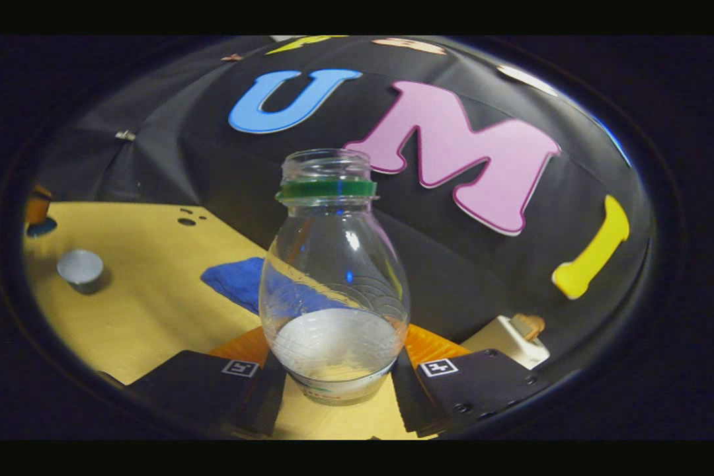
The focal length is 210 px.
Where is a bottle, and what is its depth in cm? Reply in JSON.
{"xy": [334, 291], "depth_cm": 7.1}
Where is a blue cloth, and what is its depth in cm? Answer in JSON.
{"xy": [232, 278], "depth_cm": 32.0}
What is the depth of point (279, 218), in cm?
46.6
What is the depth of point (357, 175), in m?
0.073
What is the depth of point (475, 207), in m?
0.327
